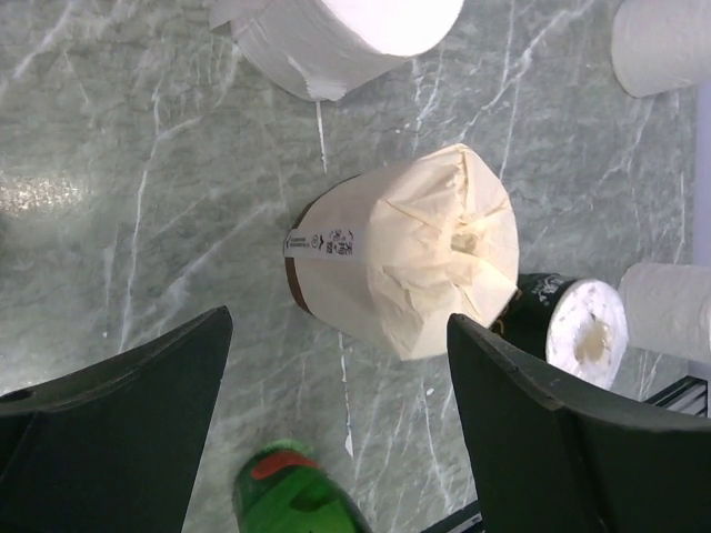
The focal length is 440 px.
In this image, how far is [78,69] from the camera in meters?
0.236

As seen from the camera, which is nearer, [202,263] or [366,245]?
[366,245]

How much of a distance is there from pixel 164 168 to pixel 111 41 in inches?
2.89

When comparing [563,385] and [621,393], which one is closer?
[563,385]

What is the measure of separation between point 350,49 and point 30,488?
0.221 meters

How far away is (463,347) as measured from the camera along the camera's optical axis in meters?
0.126

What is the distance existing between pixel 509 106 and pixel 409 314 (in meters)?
0.290

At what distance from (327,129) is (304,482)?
9.42 inches

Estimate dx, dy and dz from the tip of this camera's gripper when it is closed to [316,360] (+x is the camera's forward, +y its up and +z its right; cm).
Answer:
(17.9, -5.1, -2.3)

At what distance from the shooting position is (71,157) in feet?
0.782

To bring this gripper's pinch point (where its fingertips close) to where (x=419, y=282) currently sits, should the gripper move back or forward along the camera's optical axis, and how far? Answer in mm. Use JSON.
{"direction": "forward", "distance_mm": 61}

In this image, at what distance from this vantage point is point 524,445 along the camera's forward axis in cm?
8.2

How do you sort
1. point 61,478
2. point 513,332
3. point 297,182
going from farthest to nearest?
point 513,332, point 297,182, point 61,478

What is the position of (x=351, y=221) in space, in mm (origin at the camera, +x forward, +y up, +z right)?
(229, 25, -1)

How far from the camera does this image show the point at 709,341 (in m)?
0.452

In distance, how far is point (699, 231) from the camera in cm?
64.4

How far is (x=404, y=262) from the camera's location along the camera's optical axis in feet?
0.685

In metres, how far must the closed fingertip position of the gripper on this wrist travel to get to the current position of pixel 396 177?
0.106

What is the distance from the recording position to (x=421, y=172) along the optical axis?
0.731ft

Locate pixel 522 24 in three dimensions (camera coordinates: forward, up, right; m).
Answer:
(0.411, 0.234, 0.161)

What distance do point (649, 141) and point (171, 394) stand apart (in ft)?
2.098

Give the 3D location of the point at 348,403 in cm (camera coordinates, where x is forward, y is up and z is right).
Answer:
(34.7, -10.7, -0.5)

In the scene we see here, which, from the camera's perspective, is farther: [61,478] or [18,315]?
[18,315]

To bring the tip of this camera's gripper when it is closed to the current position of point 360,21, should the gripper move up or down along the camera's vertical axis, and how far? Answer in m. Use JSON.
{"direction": "up", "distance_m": 0.138}

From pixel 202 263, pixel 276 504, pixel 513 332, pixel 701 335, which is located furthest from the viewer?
pixel 701 335

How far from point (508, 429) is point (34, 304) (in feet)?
0.832

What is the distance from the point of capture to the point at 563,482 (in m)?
0.067
